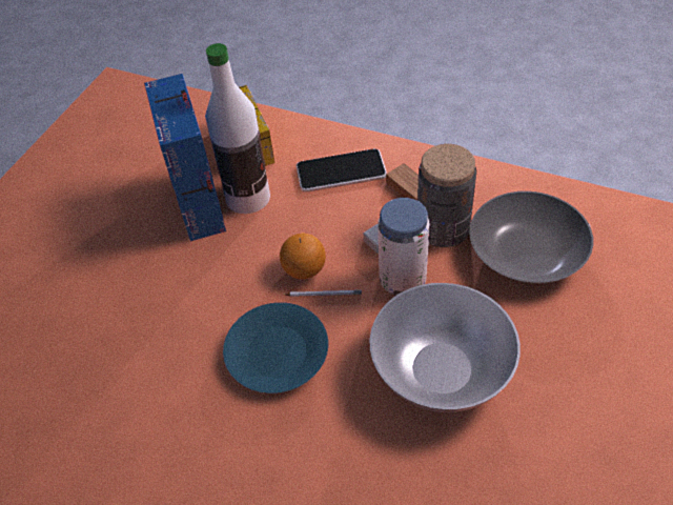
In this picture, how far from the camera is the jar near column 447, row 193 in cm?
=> 109.7
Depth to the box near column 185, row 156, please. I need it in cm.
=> 110.2
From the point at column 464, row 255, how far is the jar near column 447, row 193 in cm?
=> 13.3
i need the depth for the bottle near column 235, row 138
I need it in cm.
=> 114.0
